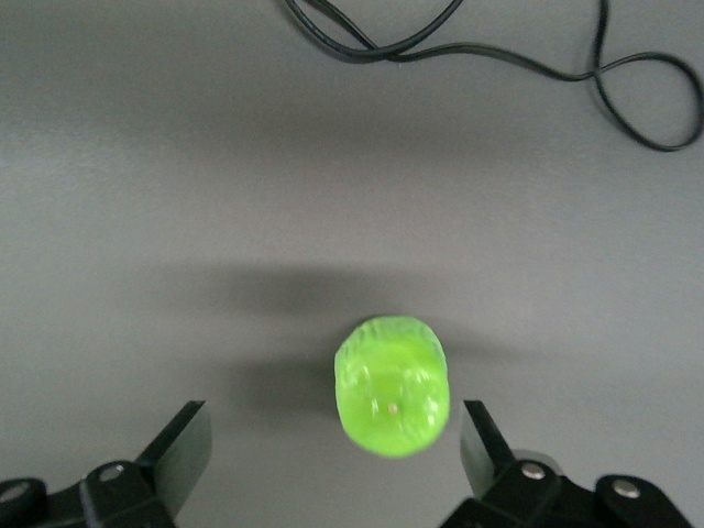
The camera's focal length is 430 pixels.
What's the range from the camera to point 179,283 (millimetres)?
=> Around 277 millimetres.
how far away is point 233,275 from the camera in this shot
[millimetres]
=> Around 274 millimetres.
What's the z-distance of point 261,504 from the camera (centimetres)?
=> Around 29.1 centimetres.
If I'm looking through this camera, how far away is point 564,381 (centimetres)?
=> Around 26.6 centimetres.
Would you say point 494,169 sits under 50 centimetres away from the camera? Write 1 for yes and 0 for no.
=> 1
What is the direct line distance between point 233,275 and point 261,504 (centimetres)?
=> Around 15.9 centimetres.
